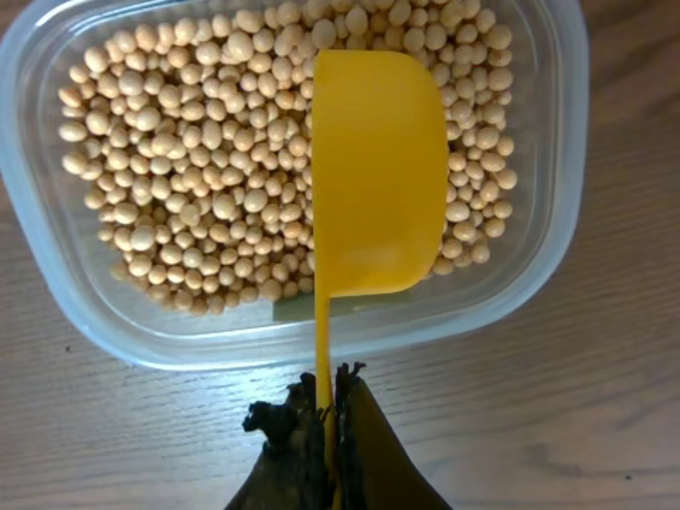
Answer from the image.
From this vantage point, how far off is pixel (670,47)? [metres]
Somewhere near 0.196 metres.
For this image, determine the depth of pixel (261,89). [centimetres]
14.1 centimetres, roughly.
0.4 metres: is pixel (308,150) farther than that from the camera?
no
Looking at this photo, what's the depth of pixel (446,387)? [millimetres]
Estimated at 255 millimetres.
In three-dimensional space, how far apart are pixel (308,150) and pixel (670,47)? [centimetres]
Just about 16.3 centimetres.
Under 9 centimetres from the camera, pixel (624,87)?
no
